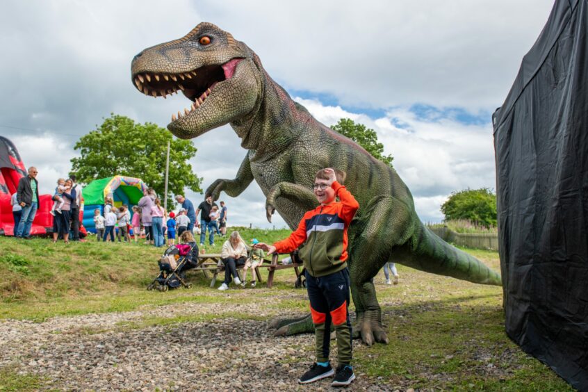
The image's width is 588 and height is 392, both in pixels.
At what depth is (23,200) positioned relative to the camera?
34.6 ft

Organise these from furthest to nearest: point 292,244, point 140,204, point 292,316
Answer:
point 140,204 → point 292,316 → point 292,244

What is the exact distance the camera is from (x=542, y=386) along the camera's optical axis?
294 cm

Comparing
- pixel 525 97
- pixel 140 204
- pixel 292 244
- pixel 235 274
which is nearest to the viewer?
pixel 292 244

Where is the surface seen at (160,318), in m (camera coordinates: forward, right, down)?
(5.82, -1.74, 1.59)

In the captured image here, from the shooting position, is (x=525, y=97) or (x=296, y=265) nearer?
(x=525, y=97)

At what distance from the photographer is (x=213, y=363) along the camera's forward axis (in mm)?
3676

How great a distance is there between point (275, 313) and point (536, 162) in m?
3.83

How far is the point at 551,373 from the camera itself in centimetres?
314

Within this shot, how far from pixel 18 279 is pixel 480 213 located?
110 feet

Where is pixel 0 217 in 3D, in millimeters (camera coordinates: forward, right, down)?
(11594, -7589, 566)

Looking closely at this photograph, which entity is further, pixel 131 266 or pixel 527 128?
pixel 131 266

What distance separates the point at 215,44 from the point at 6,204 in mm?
10762

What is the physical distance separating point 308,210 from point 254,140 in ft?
2.76

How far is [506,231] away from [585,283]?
71.6 inches

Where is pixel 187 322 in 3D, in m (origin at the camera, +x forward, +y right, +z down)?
(5.38, -1.28, 1.52)

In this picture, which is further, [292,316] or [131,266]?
[131,266]

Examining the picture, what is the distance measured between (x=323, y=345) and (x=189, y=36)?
9.10 ft

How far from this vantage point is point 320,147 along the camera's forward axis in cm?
422

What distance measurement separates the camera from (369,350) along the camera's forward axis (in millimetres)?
3939

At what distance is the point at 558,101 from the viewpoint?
10.4 ft

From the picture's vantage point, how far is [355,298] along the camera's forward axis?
14.5 ft

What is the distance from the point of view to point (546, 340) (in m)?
3.38
